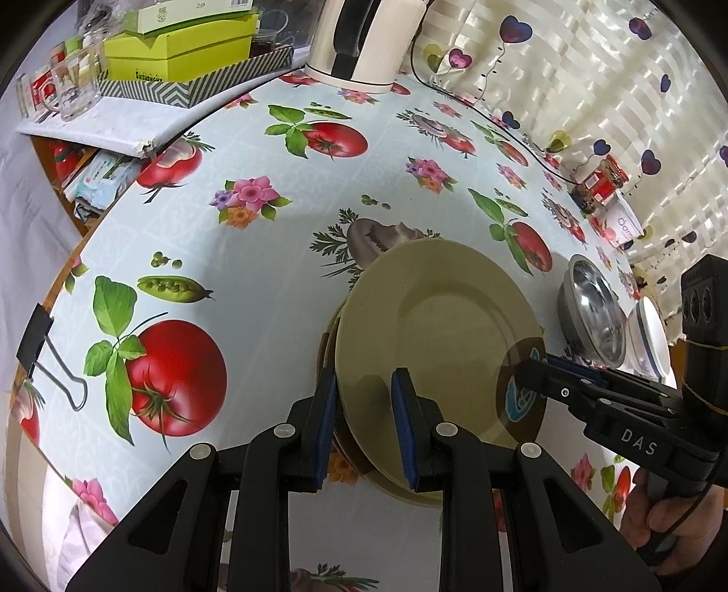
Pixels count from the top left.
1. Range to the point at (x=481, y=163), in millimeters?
316 mm.
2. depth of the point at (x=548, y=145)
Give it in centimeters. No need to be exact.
45 cm.
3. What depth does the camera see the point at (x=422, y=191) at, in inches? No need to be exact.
10 in.
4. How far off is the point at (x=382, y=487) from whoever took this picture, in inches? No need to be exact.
4 in.
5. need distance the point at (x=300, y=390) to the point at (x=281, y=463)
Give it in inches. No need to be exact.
3 in.
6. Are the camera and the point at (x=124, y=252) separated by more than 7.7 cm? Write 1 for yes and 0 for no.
1
